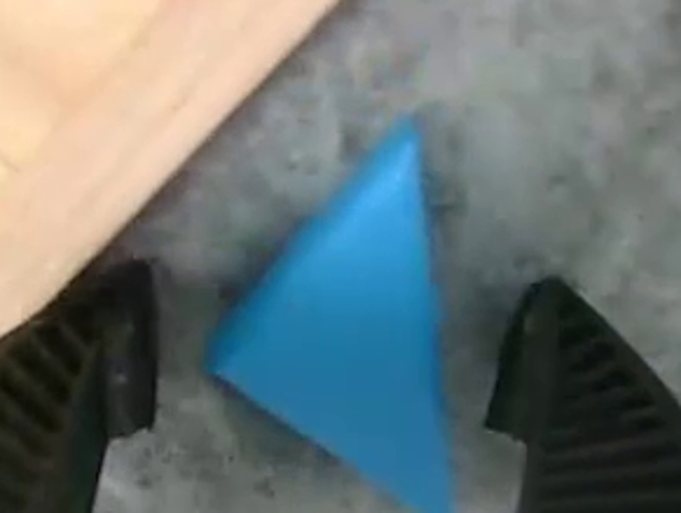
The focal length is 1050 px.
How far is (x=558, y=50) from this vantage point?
0.109 metres

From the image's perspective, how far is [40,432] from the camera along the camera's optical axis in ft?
0.316

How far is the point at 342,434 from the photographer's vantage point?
0.117 metres

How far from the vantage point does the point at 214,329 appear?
120mm

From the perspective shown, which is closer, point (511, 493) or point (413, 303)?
point (413, 303)

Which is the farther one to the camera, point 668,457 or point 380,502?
point 380,502

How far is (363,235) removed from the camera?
107 mm

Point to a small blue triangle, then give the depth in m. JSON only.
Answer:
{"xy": [354, 331], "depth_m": 0.111}

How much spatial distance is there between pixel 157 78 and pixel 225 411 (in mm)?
45

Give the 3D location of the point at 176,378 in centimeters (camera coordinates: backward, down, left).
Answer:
(-12.2, 1.4, 1.9)

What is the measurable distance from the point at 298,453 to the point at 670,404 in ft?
0.146

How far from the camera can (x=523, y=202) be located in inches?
4.60

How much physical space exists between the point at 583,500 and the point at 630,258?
0.036m

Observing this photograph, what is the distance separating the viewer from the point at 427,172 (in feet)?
0.373

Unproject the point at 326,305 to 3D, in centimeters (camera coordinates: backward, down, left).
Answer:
(-11.0, 0.5, 0.1)

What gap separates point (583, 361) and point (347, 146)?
32mm

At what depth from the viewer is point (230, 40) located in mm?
95
